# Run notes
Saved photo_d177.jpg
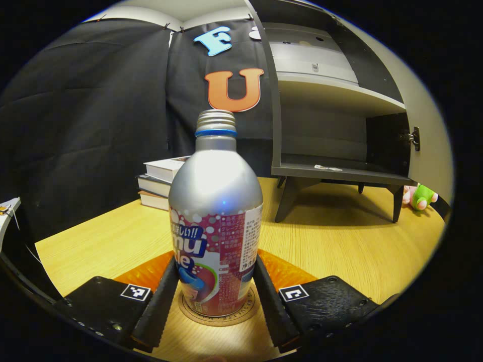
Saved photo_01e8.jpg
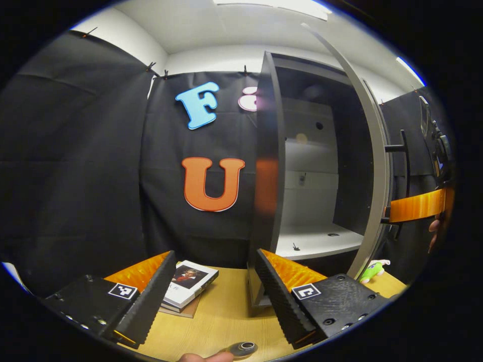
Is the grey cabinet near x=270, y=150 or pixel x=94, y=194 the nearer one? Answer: grey cabinet near x=270, y=150
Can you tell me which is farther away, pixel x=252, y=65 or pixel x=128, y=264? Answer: pixel x=252, y=65
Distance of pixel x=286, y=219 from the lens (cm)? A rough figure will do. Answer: 60
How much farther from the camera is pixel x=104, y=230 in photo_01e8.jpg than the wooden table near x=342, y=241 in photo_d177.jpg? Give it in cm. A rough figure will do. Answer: 23
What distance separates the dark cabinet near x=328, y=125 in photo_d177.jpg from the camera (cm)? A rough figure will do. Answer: 45
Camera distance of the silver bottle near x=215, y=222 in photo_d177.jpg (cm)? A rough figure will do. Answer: 8
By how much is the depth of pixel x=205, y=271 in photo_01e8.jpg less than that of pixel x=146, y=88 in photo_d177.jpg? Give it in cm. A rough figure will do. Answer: 9
